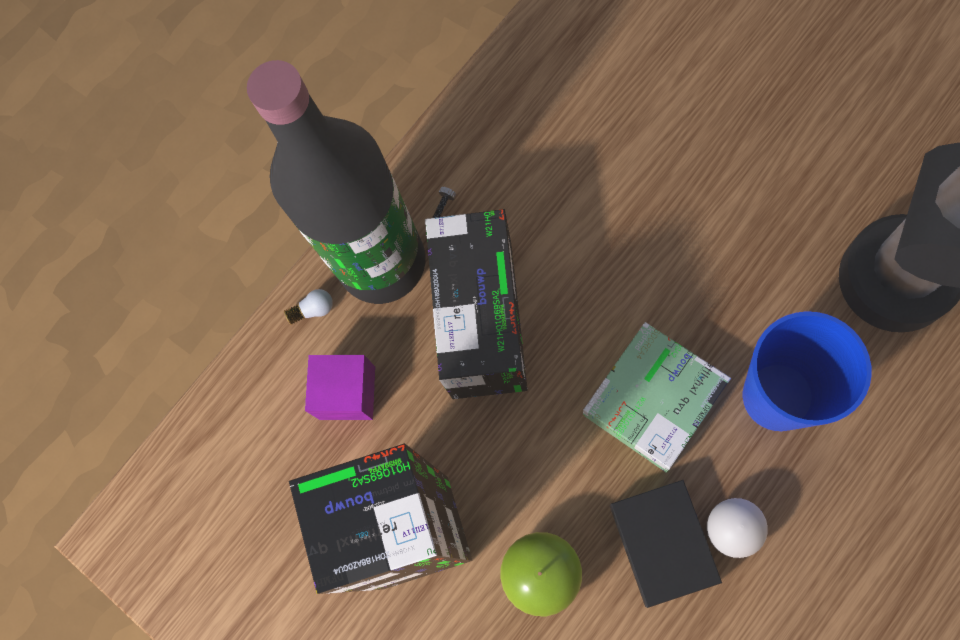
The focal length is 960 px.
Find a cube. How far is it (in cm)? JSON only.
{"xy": [340, 387], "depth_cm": 74.1}
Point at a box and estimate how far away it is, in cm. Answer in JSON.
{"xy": [656, 396], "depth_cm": 73.2}
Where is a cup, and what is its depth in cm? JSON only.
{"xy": [806, 373], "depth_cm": 74.1}
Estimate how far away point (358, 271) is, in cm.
71.6
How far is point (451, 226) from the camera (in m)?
0.726
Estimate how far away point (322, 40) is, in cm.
181.0
